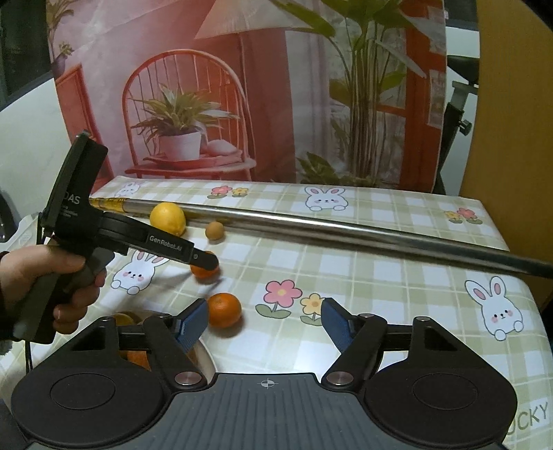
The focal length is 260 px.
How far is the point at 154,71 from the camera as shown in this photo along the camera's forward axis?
1.793 ft

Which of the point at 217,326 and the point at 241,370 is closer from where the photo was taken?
the point at 241,370

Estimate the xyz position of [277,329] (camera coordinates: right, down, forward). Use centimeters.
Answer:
(1.2, 8.6, 24.7)

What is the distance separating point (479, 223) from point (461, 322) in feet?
0.747

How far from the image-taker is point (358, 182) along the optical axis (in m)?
0.642

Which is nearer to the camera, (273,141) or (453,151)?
(273,141)

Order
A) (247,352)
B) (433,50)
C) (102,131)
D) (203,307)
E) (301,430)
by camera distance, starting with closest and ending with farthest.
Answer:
1. (301,430)
2. (203,307)
3. (247,352)
4. (433,50)
5. (102,131)

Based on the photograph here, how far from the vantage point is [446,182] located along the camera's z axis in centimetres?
77.7

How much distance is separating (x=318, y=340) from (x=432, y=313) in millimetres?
129

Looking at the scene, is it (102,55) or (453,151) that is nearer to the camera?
(102,55)

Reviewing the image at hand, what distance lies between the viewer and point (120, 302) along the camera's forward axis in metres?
0.289

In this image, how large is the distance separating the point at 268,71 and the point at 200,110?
0.696 ft

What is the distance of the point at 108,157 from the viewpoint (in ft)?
2.484

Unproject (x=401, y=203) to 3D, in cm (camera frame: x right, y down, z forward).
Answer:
(23.3, -6.7, 39.9)

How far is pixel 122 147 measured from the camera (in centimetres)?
72.6

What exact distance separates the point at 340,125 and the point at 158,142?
52.5cm

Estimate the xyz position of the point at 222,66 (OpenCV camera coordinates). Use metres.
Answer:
(-0.106, -0.429, 0.523)

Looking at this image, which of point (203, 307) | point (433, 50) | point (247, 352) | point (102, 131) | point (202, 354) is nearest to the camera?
point (203, 307)

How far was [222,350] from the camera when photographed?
0.234m

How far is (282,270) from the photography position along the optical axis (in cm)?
30.9

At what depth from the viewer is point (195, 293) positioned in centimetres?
29.4

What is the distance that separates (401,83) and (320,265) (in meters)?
0.483

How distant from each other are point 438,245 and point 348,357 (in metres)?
0.285
